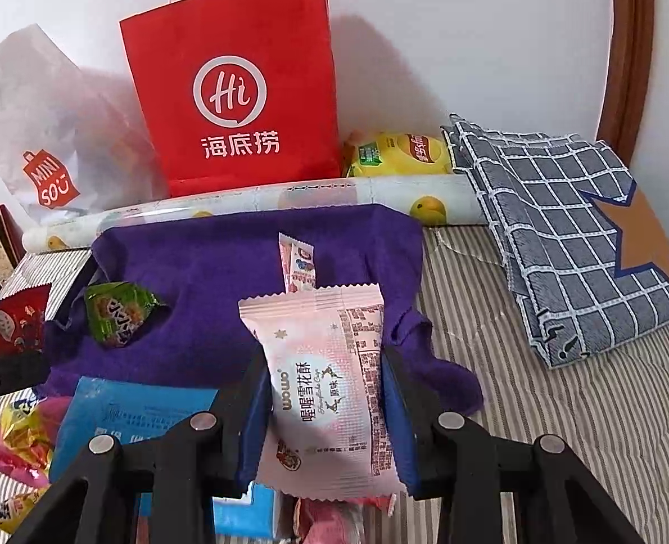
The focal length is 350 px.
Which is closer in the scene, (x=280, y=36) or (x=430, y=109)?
(x=280, y=36)

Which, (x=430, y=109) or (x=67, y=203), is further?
(x=430, y=109)

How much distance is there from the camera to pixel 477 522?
0.153 feet

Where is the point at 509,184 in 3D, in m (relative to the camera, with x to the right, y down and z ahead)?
(0.174, -0.086, 0.306)

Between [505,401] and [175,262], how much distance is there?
349 mm

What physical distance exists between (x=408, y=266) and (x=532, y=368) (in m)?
0.14

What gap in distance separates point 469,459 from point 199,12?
391 millimetres

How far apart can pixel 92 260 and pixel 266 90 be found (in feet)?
0.89

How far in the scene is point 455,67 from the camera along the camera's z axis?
15.98 inches

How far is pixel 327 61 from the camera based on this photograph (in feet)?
0.97

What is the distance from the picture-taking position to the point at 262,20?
0.27m

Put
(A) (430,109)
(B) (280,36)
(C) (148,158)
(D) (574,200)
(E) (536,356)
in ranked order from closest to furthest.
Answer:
(E) (536,356)
(B) (280,36)
(D) (574,200)
(C) (148,158)
(A) (430,109)

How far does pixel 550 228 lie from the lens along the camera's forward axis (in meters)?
0.30

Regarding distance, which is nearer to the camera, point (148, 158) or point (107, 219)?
point (107, 219)

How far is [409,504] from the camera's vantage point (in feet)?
0.59

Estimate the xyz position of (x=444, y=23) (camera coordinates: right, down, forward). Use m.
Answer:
(0.151, -0.335, 0.362)

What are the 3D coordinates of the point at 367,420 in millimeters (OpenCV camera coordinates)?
(11, 48, 104)

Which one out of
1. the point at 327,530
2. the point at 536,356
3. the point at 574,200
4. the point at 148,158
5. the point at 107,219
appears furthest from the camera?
the point at 148,158

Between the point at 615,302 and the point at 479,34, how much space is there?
0.38 m

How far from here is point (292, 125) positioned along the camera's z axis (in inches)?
13.77

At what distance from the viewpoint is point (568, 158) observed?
36.7cm

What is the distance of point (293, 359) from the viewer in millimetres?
108

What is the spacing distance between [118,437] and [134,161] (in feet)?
1.21
